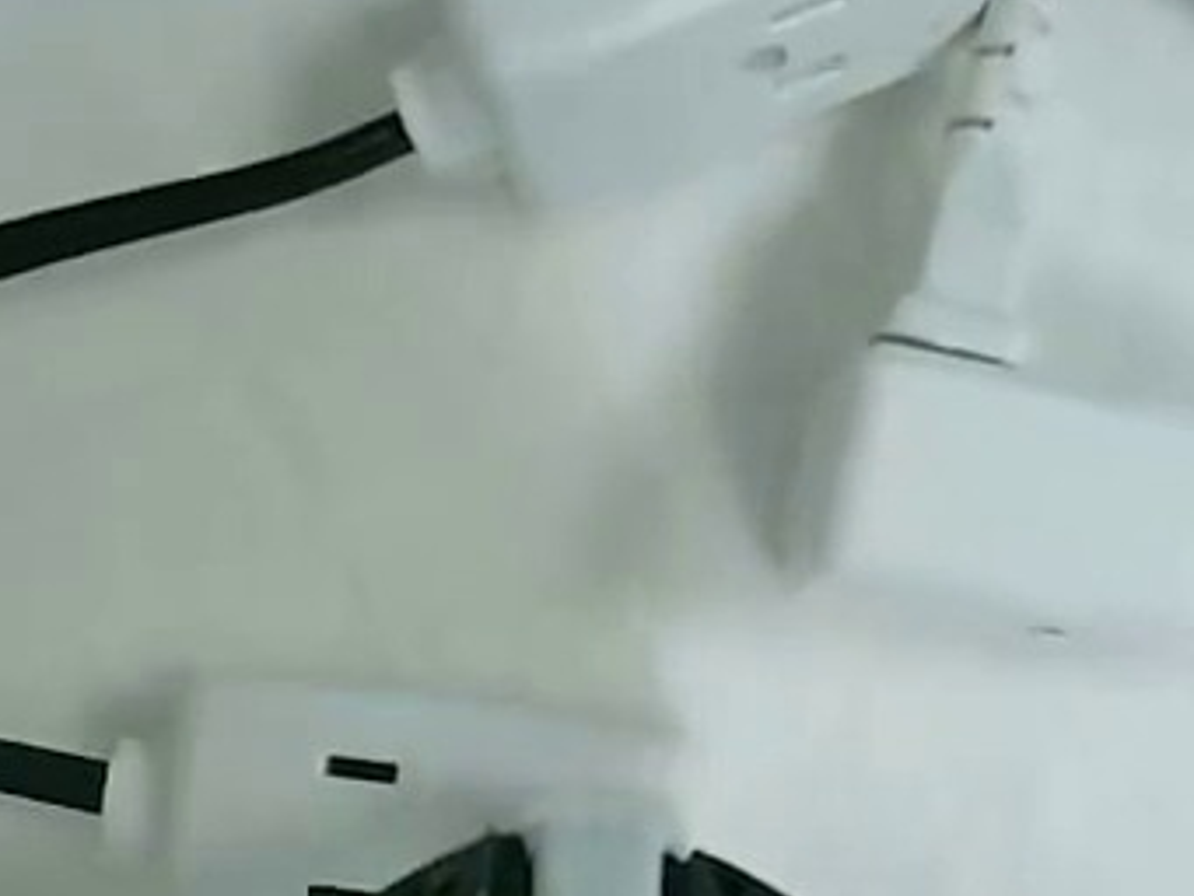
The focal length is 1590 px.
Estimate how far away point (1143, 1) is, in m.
0.16
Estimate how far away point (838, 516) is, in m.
0.15
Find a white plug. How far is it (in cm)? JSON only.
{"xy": [656, 1], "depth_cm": 13.6}
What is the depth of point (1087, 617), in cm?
14.4
